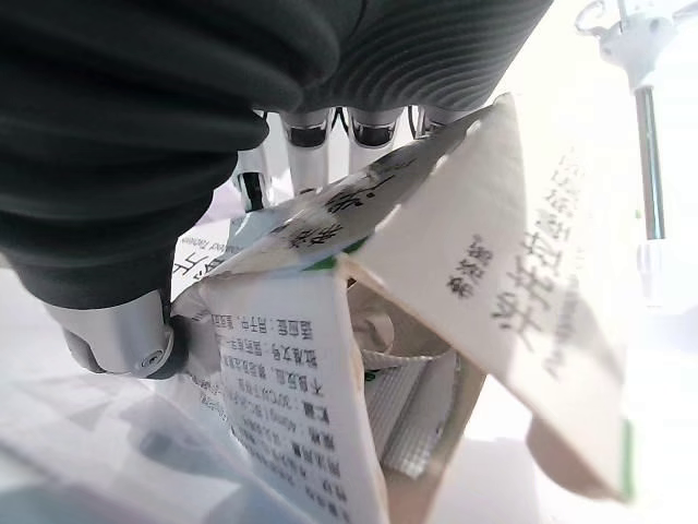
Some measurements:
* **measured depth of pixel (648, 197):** 29.2 cm
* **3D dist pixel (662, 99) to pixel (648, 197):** 9.9 cm
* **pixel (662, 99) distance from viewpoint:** 30.6 cm
